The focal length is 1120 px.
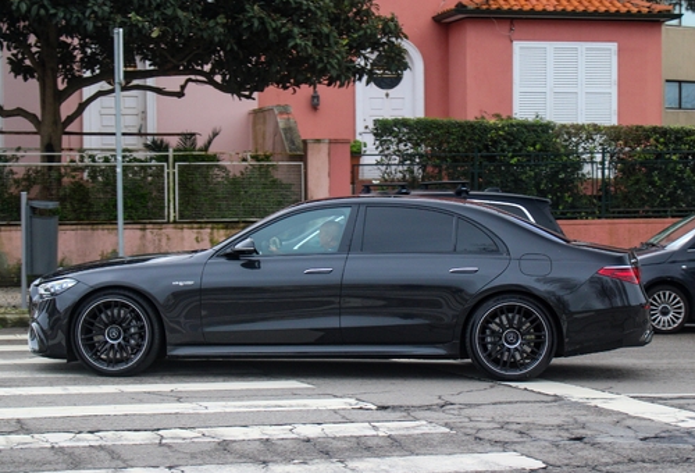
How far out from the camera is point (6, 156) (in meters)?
17.0

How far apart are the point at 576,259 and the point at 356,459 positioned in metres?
3.47

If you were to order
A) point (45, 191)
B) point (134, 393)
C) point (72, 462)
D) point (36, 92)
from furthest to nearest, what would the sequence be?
point (36, 92) → point (45, 191) → point (134, 393) → point (72, 462)

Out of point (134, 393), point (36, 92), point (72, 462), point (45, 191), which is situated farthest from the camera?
point (36, 92)

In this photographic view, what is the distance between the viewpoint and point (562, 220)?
19.3 meters

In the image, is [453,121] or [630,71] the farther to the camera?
[630,71]

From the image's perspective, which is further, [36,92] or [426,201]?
[36,92]

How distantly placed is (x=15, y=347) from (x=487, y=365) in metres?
5.25

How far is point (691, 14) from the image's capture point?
31.7 metres

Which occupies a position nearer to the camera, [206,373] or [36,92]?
[206,373]

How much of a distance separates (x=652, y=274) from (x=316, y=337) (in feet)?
18.8

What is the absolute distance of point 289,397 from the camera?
8.51 m

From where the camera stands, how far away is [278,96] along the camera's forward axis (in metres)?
22.3

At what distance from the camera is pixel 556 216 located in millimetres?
19386

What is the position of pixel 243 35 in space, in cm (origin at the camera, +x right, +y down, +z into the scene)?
(-148, -287, 1597)

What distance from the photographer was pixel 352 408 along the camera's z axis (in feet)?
26.5

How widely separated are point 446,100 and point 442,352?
14.8m

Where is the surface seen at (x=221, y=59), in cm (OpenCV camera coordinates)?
(-190, -268, 1689)

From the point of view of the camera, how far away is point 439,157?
18560 millimetres

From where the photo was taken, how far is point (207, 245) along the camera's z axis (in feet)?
56.7

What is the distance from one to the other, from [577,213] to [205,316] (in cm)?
1158

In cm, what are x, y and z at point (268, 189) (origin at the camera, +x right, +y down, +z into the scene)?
(-125, -74, 1775)

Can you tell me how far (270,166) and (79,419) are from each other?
10.3 m
